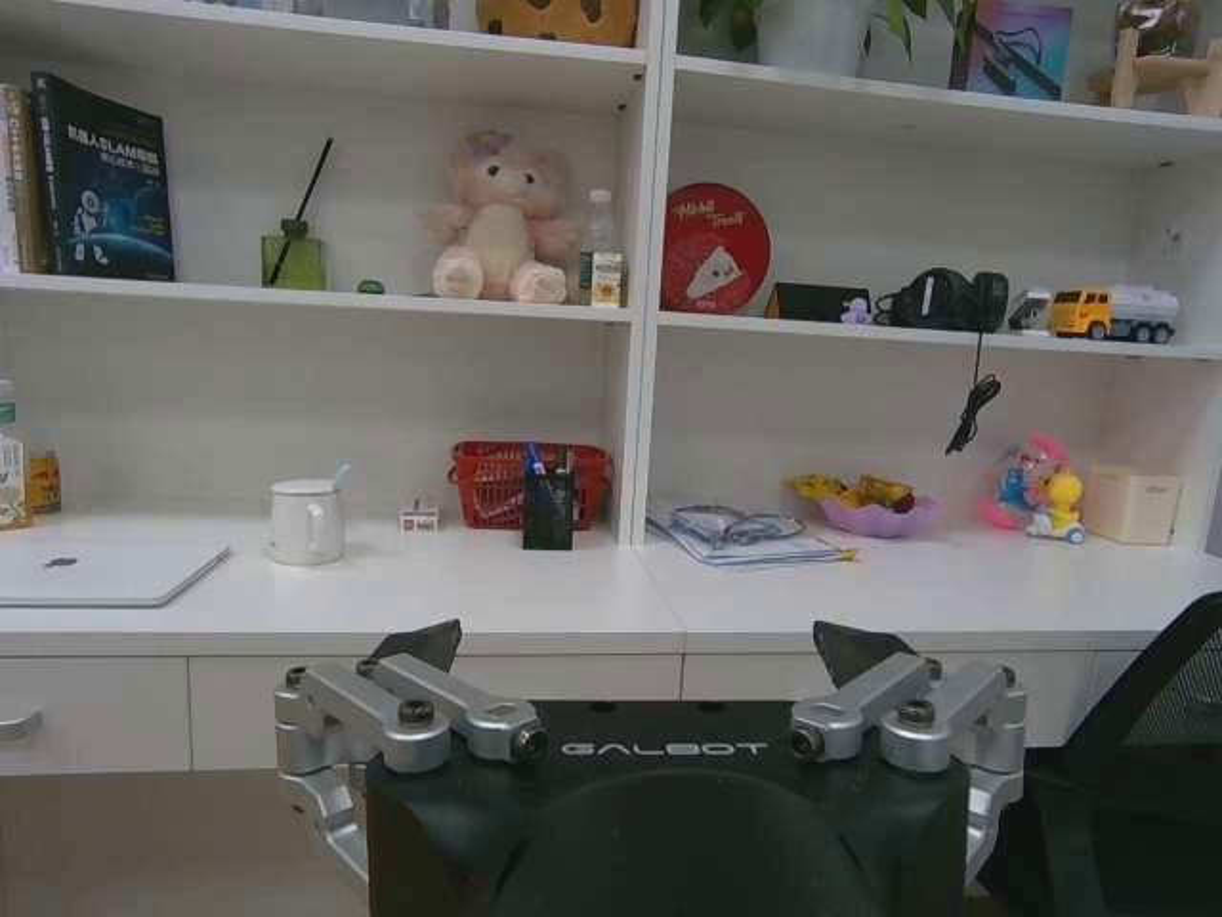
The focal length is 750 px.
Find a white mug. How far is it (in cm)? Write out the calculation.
Position in the image: (308, 507)
Edge pixels: (307, 480), (307, 564)
Size in pixels = 564 - 480 = 84 px
Physical size: about 10.6 cm
Distance = focal length * physical size / size in pixels = 750 * 10.6 / 84 = 94.6 cm
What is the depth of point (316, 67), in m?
1.067
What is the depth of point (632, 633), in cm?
78.5
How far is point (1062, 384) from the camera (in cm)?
143.7
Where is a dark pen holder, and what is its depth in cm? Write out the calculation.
Position in the image: (548, 491)
Edge pixels: (547, 548), (550, 473)
Size in pixels = sqrt((550 - 547)^2 + (548 - 473)^2) = 75 px
Physical size: about 10.8 cm
Distance = focal length * physical size / size in pixels = 750 * 10.8 / 75 = 108.0 cm
